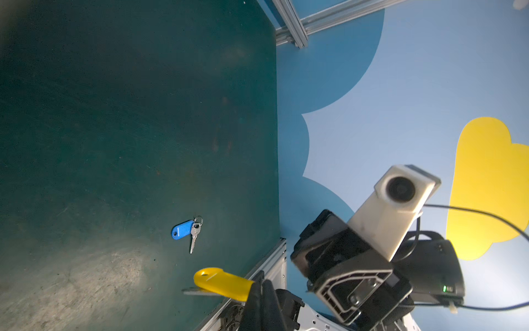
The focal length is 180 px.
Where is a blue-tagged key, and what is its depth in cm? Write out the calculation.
Location: (180, 230)
Edges: (171, 234), (191, 226)
Size in pixels = sqrt((191 - 171)^2 + (234 - 226)^2) = 22 px
Physical size ≈ 3.6 cm
Depth = focal length * physical size / size in pixels = 180 * 3.6 / 22 = 29.5 cm
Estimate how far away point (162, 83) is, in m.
0.281
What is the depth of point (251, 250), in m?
0.536
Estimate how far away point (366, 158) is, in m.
0.602
